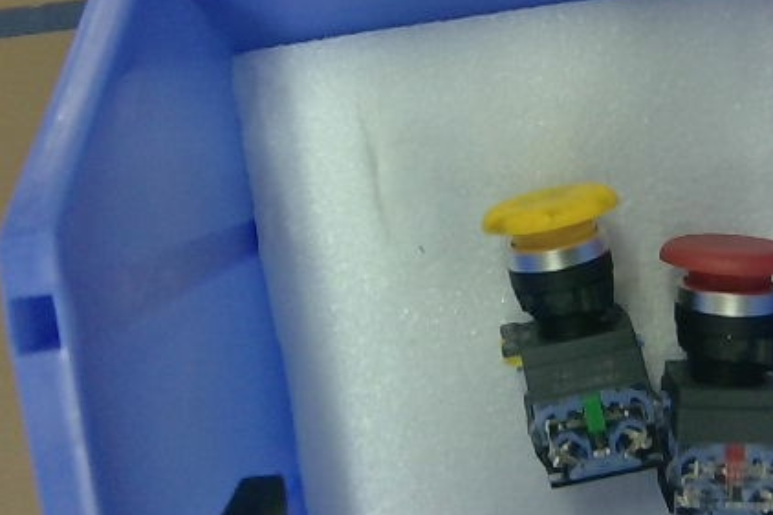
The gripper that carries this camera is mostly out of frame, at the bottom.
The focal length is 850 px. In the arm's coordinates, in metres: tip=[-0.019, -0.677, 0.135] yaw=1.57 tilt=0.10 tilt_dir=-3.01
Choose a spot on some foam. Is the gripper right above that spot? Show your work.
Foam: pixel (385, 138)
Going straight down, the gripper lands at: (524, 388)
Error right in the image ≈ -0.041 m
Error up in the image ≈ 0.073 m
Image right, in the arm's axes = (cos(yaw), sin(yaw)) = (cos(1.57), sin(1.57)) = (0.001, 1.000)
Image up, in the arm's axes = (-sin(yaw), cos(yaw)) = (-1.000, 0.001)
Move = error right * image right + error up * image up = -0.041 * (0.001, 1.000) + 0.073 * (-1.000, 0.001) = (-0.073, -0.041) m
Target = tip + move = (-0.019, -0.677) + (-0.073, -0.041) = (-0.092, -0.718) m
Length of the move = sqrt((-0.073)^2 + (-0.041)^2) = 0.084 m
Lined up (within 0.02 m)? 0.084 >= 0.02, so no
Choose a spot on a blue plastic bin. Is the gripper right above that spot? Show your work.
Blue plastic bin: pixel (141, 330)
Going straight down, the gripper lands at: (524, 388)
Error right in the image ≈ -0.088 m
Error up in the image ≈ 0.027 m
Image right, in the arm's axes = (cos(yaw), sin(yaw)) = (cos(1.57), sin(1.57)) = (0.001, 1.000)
Image up, in the arm's axes = (-sin(yaw), cos(yaw)) = (-1.000, 0.001)
Move = error right * image right + error up * image up = -0.088 * (0.001, 1.000) + 0.027 * (-1.000, 0.001) = (-0.027, -0.088) m
Target = tip + move = (-0.019, -0.677) + (-0.027, -0.088) = (-0.046, -0.765) m
Length of the move = sqrt((-0.027)^2 + (-0.088)^2) = 0.092 m
Lined up (within 0.02 m)? 0.092 >= 0.02, so no
